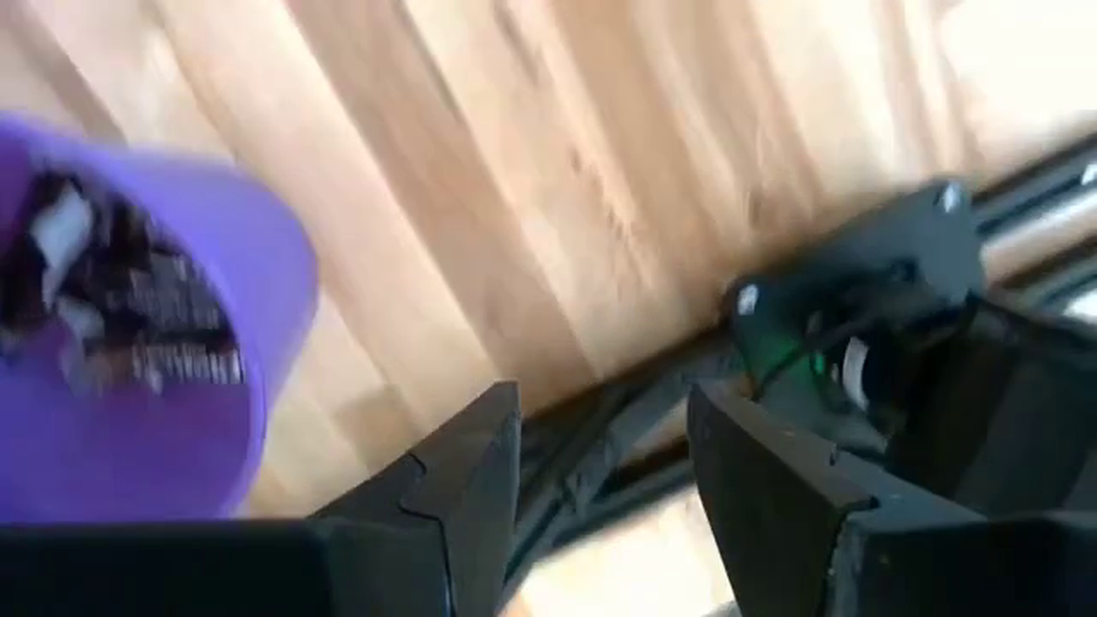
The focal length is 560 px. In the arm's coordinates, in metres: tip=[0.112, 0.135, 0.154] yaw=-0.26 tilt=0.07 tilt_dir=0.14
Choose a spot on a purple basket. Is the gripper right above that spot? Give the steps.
Purple basket: pixel (137, 343)
Where the gripper would land: (559, 232)
Gap right in the image: about -0.181 m
Gap up in the image: about -0.037 m
Image right, in the arm's axes = (cos(yaw), sin(yaw)) = (cos(-0.26), sin(-0.26)) = (0.966, -0.257)
Image up, in the arm's axes = (-sin(yaw), cos(yaw)) = (0.257, 0.966)
Move = gap right * image right + gap up * image up = -0.181 * (0.966, -0.257) + (-0.037) * (0.257, 0.966) = (-0.184, 0.011) m
New position = tip + move = (0.112, 0.135) + (-0.184, 0.011) = (-0.072, 0.146) m
Length of the move = sqrt((-0.184)^2 + 0.011^2) = 0.184 m
Lined up (within 0.02 m)? 0.184 >= 0.02, so no
